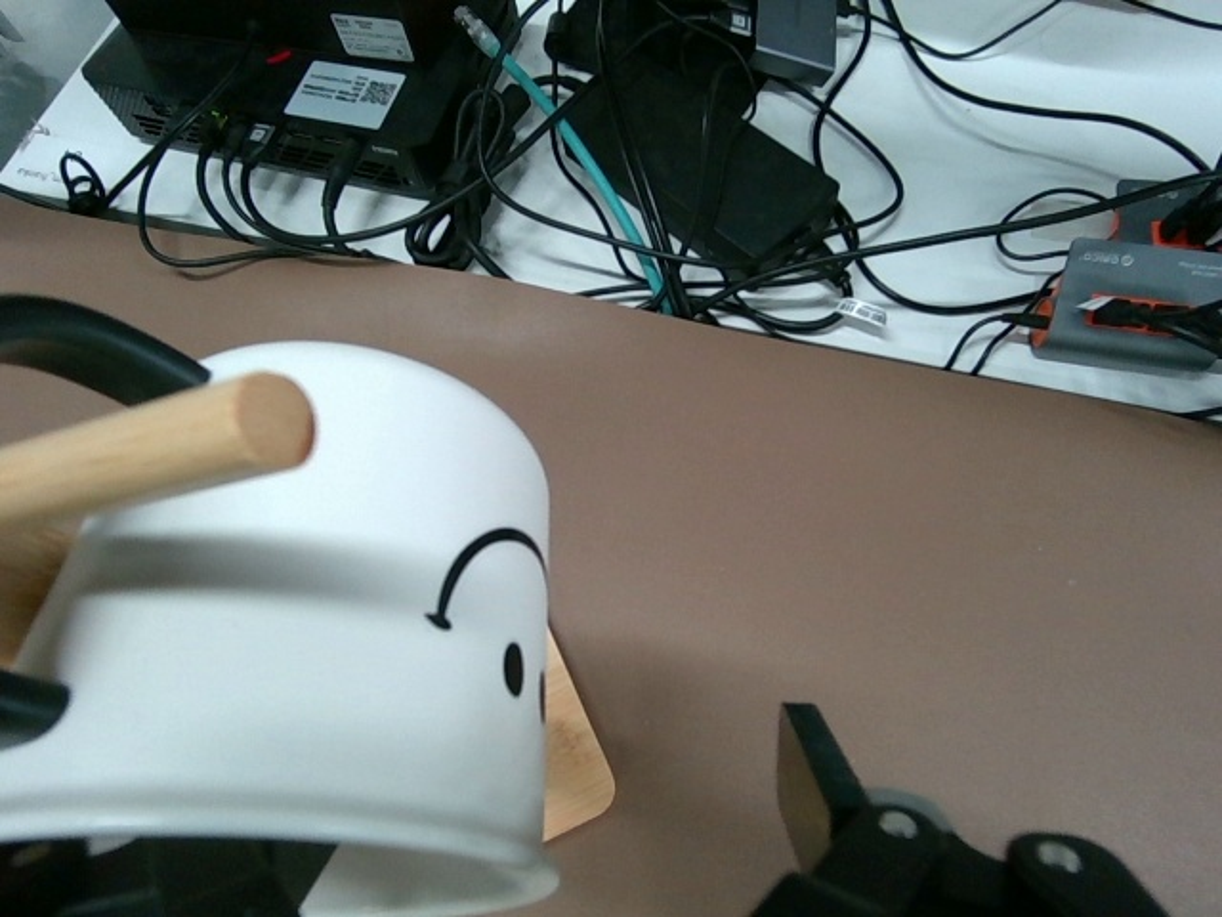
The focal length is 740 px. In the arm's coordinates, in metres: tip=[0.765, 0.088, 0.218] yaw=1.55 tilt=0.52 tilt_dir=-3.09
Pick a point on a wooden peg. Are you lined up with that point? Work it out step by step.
Wooden peg: at (163, 453)
Where the gripper would land: (570, 746)
Error right in the image ~ -0.026 m
Error up in the image ~ 0.018 m
Image right, in the arm's axes = (cos(yaw), sin(yaw)) = (cos(1.55), sin(1.55)) = (0.021, 1.000)
Image up, in the arm's axes = (-sin(yaw), cos(yaw)) = (-1.000, 0.021)
Move = error right * image right + error up * image up = -0.026 * (0.021, 1.000) + 0.018 * (-1.000, 0.021) = (-0.019, -0.026) m
Target = tip + move = (0.765, 0.088) + (-0.019, -0.026) = (0.746, 0.062) m
Distance to move = sqrt((-0.019)**2 + (-0.026)**2) = 0.032 m
Lined up (within 0.02 m)? 0.032 >= 0.02, so no
